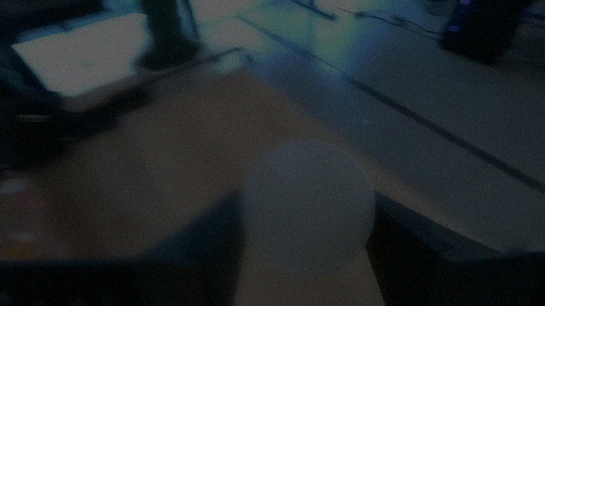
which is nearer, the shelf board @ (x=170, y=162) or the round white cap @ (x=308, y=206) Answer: the round white cap
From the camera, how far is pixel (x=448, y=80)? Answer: 83.4in
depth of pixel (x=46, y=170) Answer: 19.6in
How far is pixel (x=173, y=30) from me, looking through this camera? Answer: 17.9in
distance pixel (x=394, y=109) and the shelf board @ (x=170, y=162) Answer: 74.0in
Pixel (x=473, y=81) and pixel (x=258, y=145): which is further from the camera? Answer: pixel (x=473, y=81)
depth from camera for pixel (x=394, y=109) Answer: 75.2in
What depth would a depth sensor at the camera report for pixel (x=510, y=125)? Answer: 69.4in
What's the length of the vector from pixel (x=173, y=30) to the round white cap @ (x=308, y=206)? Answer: 18.3in
